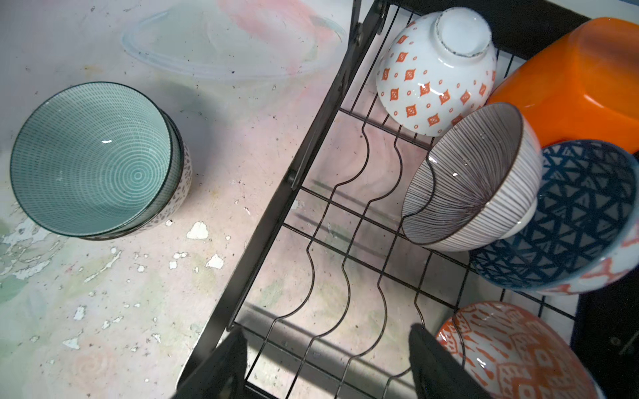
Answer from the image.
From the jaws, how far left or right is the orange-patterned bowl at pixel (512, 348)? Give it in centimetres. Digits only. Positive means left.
-15.2

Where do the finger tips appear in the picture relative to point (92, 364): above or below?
above

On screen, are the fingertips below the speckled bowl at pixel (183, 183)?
yes

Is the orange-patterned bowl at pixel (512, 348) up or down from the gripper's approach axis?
down

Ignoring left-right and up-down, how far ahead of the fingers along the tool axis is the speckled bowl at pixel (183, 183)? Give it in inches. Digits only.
4.7

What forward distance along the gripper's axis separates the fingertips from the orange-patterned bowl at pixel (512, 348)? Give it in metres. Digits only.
0.050

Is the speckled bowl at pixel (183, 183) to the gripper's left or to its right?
left

